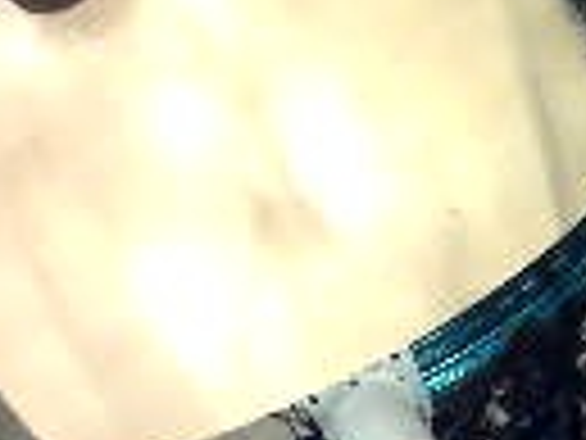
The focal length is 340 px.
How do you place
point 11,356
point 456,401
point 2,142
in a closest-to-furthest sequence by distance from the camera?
point 2,142, point 11,356, point 456,401

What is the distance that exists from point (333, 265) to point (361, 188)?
7.2 cm

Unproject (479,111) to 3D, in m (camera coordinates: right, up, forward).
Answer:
(0.181, 0.105, 0.316)

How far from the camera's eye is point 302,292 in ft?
1.018

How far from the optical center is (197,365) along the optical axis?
30.4cm

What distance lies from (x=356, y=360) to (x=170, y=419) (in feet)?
0.680

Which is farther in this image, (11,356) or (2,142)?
(11,356)

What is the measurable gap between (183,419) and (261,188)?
0.839ft

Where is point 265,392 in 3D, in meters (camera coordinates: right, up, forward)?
(-0.021, -0.174, 0.319)

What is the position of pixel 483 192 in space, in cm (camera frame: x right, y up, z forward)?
(18.7, 3.0, 32.6)

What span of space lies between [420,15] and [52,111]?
348 millimetres

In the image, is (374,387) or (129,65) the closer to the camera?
(129,65)

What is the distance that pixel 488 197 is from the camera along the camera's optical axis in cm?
32.8

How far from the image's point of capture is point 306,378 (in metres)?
0.323

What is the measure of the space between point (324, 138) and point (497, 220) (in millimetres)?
193

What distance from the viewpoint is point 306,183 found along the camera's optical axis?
0.979ft

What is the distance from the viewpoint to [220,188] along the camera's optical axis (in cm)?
28.7

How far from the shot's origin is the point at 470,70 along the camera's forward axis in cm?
31.0

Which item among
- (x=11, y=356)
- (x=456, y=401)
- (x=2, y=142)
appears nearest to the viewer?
(x=2, y=142)

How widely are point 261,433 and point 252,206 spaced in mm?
1200

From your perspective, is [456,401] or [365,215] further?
[456,401]

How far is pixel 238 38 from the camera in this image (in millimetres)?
274

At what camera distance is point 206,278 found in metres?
0.295
